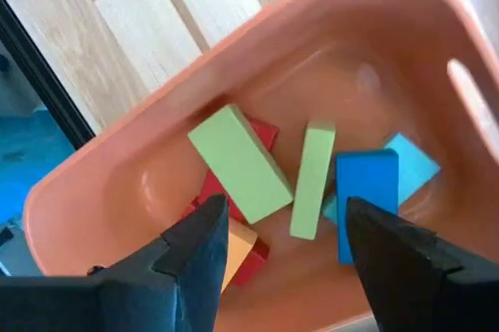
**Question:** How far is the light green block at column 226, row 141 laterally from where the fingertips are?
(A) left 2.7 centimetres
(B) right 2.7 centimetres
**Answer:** (A)

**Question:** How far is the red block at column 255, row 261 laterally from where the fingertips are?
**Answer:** left 1.2 centimetres

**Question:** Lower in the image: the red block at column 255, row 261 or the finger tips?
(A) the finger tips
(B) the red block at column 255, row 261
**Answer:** (B)

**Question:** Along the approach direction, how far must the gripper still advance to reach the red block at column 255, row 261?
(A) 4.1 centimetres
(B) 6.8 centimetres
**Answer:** (B)

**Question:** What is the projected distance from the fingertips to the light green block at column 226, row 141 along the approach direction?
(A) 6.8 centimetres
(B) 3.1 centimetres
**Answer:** (A)

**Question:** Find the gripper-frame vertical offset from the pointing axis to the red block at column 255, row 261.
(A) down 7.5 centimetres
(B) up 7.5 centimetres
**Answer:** (A)

